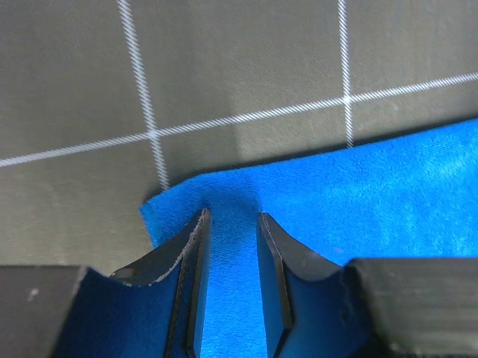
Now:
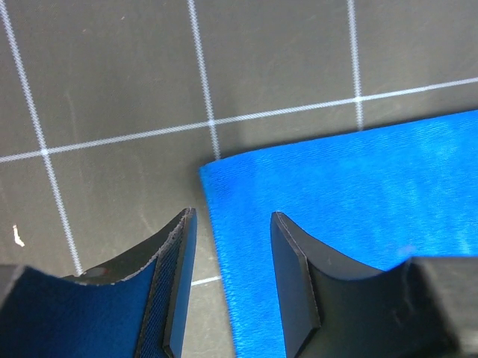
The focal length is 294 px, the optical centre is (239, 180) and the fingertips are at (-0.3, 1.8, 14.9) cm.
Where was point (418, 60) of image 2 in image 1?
[422, 48]
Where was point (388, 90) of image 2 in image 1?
[384, 87]
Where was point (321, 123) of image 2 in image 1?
[300, 137]
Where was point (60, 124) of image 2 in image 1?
out of view
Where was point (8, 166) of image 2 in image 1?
out of view
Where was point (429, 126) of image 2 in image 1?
[434, 140]
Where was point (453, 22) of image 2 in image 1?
out of view
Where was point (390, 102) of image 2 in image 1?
[386, 104]
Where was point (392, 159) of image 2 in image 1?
[388, 183]
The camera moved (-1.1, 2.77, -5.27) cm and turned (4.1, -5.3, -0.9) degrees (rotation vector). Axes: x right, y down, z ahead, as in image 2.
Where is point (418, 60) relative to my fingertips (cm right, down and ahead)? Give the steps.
In image 1: (422, 48)
Lens distortion: small
Without the rotation = (422, 48) rotated by (-4.1, 5.3, 0.9) degrees = (458, 68)
Shift in x = 458 - 418 = 40 px
Pixels from centre = 458 - 239 = 219 px
Depth = (focal length * move right - pixels from centre * move ahead) / shift = (294 * (-1.1) - 219 * (-5.27)) / 40 = (-323.4 - (-1154.13)) / 40 = 830.73 / 40 = 20.8 cm
Right of the camera: about 12.9 cm
Down from the camera: about -8.6 cm
From the fingertips = (right, down, depth) - fingertips = (12.9, -8.6, 20.8) - (-0.3, 1.8, 14.9) = (13.2, -10.4, 5.9) cm
Between the fingers? no
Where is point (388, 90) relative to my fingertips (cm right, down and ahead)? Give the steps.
In image 1: (384, 87)
Lens distortion: small
Without the rotation = (384, 87) rotated by (-4.1, 5.3, 0.9) degrees = (417, 108)
Shift in x = 417 - 388 = 29 px
Pixels from centre = 417 - 239 = 178 px
Depth = (focal length * move right - pixels from centre * move ahead) / shift = (294 * (-1.1) - 178 * (-5.27)) / 29 = (-323.4 - (-938.06)) / 29 = 614.66 / 29 = 21.2 cm
Right of the camera = (x - centre x) * depth / focal length = (388 - 239) * 21.2 / 294 = 10.7 cm
Down from the camera = (y - centre y) * depth / focal length = (90 - 180) * 21.2 / 294 = -6.5 cm
From the fingertips = (right, down, depth) - fingertips = (10.7, -6.5, 21.2) - (-0.3, 1.8, 14.9) = (11.0, -8.3, 6.3) cm
Between the fingers? no
